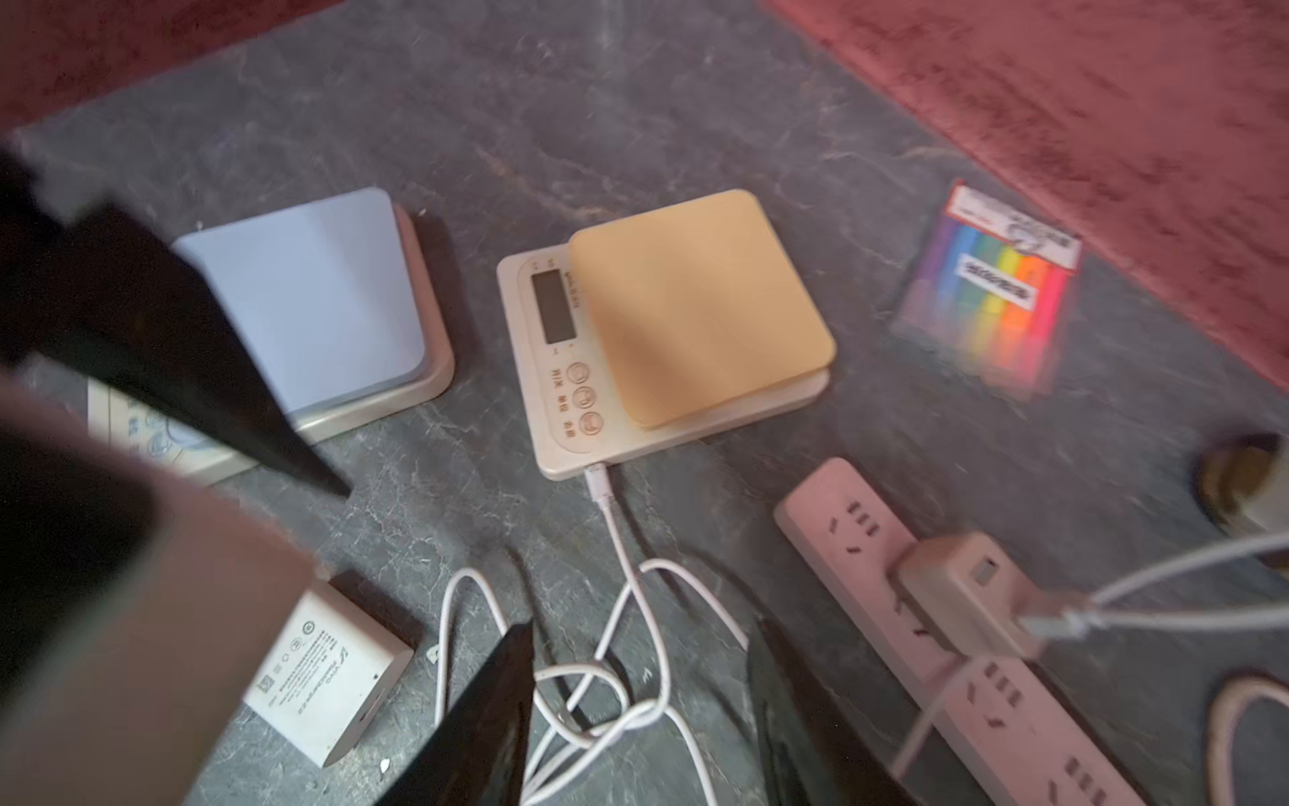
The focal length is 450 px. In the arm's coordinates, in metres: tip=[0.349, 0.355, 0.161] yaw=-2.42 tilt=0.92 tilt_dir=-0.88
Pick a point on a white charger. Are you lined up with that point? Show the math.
White charger: at (333, 667)
Going straight down, the gripper lands at: (627, 639)
Error right in the image ~ -0.126 m
Error up in the image ~ -0.010 m
Image right, in the arm's axes = (cos(yaw), sin(yaw)) = (cos(-2.42), sin(-2.42)) = (-0.751, -0.661)
Image up, in the arm's axes = (-sin(yaw), cos(yaw)) = (0.661, -0.751)
Move = error right * image right + error up * image up = -0.126 * (-0.751, -0.661) + (-0.010) * (0.661, -0.751) = (0.088, 0.091) m
Target = tip + move = (0.349, 0.355) + (0.088, 0.091) = (0.437, 0.446) m
Distance to move = sqrt(0.088**2 + 0.091**2) = 0.127 m
Lined up (within 0.02 m)? 0.127 >= 0.02, so no
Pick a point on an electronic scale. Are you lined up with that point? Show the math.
Electronic scale: at (673, 340)
Going straight down, the gripper lands at: (627, 639)
Error right in the image ~ 0.023 m
Error up in the image ~ 0.140 m
Image right, in the arm's axes = (cos(yaw), sin(yaw)) = (cos(-2.42), sin(-2.42)) = (-0.751, -0.661)
Image up, in the arm's axes = (-sin(yaw), cos(yaw)) = (0.661, -0.751)
Move = error right * image right + error up * image up = 0.023 * (-0.751, -0.661) + 0.140 * (0.661, -0.751) = (0.075, -0.120) m
Target = tip + move = (0.349, 0.355) + (0.075, -0.120) = (0.424, 0.235) m
Distance to move = sqrt(0.075**2 + (-0.120)**2) = 0.142 m
Lined up (within 0.02 m)? 0.142 >= 0.02, so no
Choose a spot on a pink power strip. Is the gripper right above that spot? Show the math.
Pink power strip: at (1018, 740)
Going straight down, the gripper lands at: (627, 639)
Error right in the image ~ 0.171 m
Error up in the image ~ -0.034 m
Image right, in the arm's axes = (cos(yaw), sin(yaw)) = (cos(-2.42), sin(-2.42)) = (-0.751, -0.661)
Image up, in the arm's axes = (-sin(yaw), cos(yaw)) = (0.661, -0.751)
Move = error right * image right + error up * image up = 0.171 * (-0.751, -0.661) + (-0.034) * (0.661, -0.751) = (-0.151, -0.087) m
Target = tip + move = (0.349, 0.355) + (-0.151, -0.087) = (0.198, 0.268) m
Distance to move = sqrt((-0.151)**2 + (-0.087)**2) = 0.174 m
Lined up (within 0.02 m)? 0.174 >= 0.02, so no
